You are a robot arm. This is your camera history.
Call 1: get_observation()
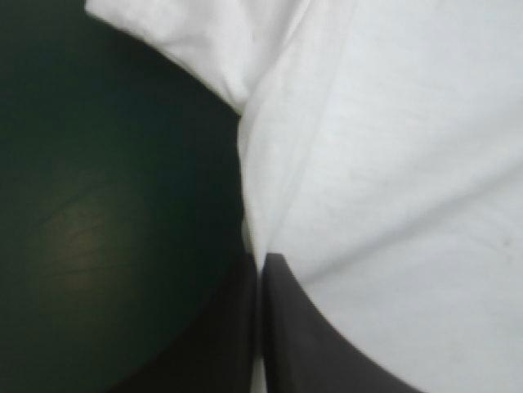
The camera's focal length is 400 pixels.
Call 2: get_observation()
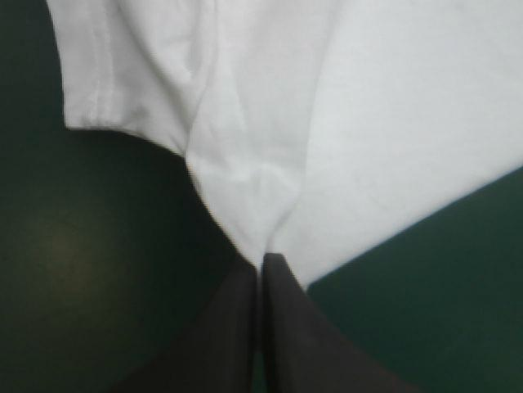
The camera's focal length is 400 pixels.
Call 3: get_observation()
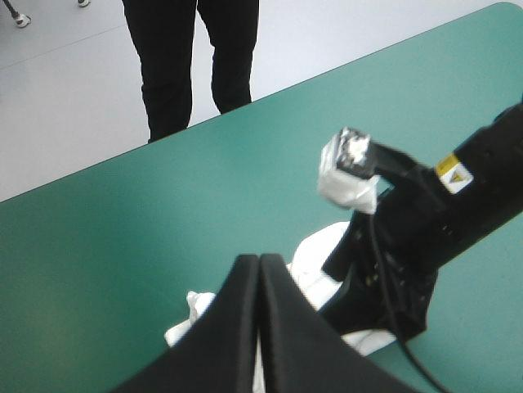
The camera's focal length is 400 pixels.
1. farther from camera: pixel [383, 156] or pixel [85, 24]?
pixel [85, 24]
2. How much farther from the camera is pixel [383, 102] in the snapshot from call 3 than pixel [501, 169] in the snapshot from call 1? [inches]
19.7
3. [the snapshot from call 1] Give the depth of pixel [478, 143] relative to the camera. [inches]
6.4
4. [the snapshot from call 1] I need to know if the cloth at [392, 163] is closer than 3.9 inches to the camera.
no
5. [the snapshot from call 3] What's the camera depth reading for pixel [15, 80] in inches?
81.5
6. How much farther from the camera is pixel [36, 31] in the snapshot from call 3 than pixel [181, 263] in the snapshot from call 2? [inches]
83.3
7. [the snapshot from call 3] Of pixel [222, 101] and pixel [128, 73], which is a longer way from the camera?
pixel [128, 73]
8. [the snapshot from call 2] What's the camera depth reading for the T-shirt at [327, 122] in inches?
6.7
